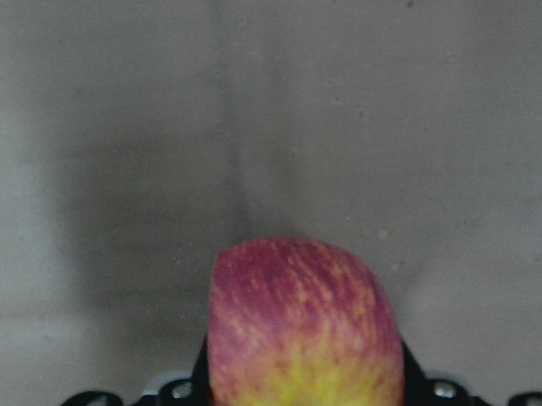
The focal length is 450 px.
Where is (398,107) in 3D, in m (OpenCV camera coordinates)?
(0.041, -0.031, 0.148)

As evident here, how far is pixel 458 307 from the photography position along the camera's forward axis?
166 millimetres

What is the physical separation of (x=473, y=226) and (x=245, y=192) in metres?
0.080

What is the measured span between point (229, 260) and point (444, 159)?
0.079m

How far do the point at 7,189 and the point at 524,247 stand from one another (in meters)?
0.183

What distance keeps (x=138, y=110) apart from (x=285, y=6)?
0.058 meters

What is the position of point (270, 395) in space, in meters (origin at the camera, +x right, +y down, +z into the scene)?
(0.000, 0.045, 0.105)

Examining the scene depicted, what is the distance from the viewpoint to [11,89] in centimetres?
14.9

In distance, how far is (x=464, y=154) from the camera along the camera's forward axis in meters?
0.152

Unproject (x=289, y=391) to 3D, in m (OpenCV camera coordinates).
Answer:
(0.004, 0.044, 0.106)

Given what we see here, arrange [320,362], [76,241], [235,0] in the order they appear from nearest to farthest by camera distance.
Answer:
[320,362] → [235,0] → [76,241]

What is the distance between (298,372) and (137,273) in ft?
0.269

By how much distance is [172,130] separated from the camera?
5.95 inches

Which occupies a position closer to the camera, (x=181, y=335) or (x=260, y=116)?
(x=260, y=116)

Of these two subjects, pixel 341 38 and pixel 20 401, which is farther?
pixel 20 401

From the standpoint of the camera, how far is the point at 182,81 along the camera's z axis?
0.147 meters

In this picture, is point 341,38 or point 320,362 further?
point 341,38

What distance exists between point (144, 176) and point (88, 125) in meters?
0.025

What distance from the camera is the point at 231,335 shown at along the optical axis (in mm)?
110

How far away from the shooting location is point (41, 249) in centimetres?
16.3

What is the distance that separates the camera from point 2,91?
14.9cm

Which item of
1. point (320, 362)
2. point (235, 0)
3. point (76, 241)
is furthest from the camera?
point (76, 241)

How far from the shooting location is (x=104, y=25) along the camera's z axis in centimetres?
14.3
